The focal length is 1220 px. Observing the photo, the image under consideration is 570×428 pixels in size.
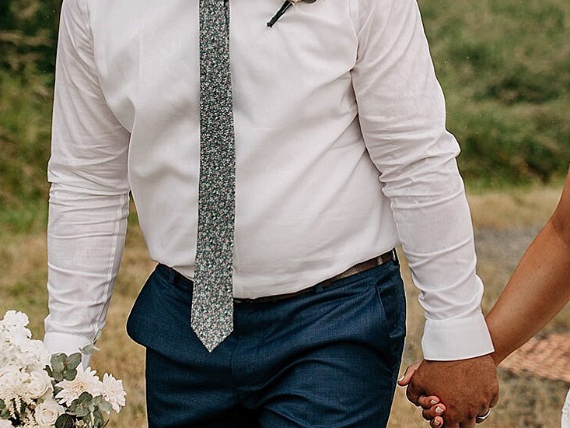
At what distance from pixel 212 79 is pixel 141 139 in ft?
0.89

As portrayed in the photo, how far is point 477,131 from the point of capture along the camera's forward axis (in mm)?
11750

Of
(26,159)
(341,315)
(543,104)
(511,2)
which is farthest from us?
(511,2)

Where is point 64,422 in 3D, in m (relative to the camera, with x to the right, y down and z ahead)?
(-0.44, 0.41, 2.52)

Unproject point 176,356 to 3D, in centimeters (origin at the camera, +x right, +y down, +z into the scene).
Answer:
(-24, 32, 279)

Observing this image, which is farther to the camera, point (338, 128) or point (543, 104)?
point (543, 104)

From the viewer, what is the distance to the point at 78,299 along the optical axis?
3028 mm

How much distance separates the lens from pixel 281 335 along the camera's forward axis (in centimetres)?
271

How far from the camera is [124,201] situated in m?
3.11

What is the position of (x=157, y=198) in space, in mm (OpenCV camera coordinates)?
(-294, -39, 2872)

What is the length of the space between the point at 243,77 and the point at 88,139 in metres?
0.49

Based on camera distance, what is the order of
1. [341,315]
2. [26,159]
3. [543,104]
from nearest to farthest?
1. [341,315]
2. [26,159]
3. [543,104]

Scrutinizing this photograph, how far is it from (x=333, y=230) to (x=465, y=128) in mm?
9285

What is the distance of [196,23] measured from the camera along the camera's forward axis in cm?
276

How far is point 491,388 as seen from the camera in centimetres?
284

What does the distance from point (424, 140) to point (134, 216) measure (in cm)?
735

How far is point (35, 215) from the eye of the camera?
30.9 ft

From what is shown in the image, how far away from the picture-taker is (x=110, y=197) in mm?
3071

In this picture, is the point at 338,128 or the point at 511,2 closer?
the point at 338,128

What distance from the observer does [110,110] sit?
2967 mm

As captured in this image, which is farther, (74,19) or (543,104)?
(543,104)

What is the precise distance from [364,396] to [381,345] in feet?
0.41

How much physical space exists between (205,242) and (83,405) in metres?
0.44
